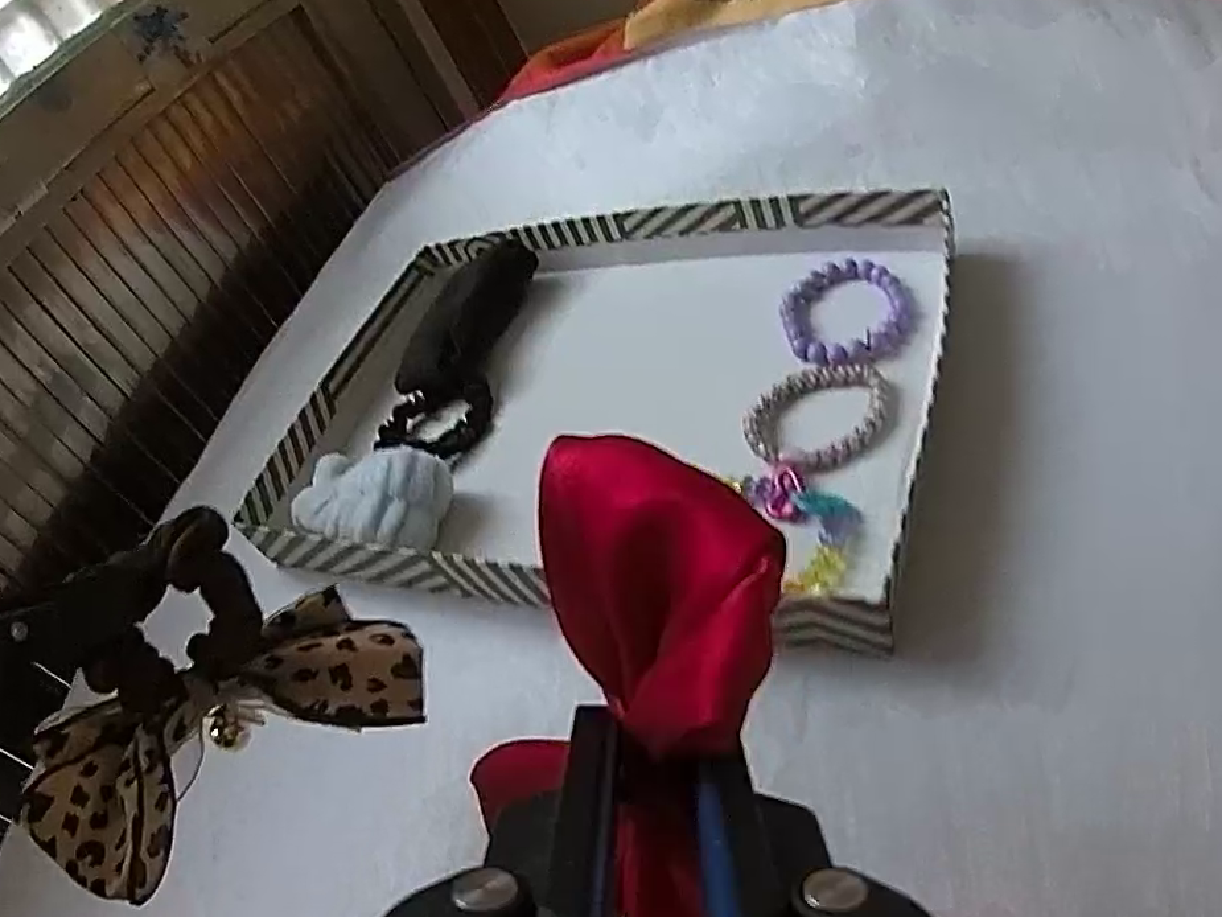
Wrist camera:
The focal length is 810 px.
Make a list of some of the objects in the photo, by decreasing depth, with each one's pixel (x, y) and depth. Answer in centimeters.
black hair tie: [408, 414], 42.6 cm
purple beaded bracelet: [883, 341], 33.8 cm
striped shallow box: [858, 625], 24.9 cm

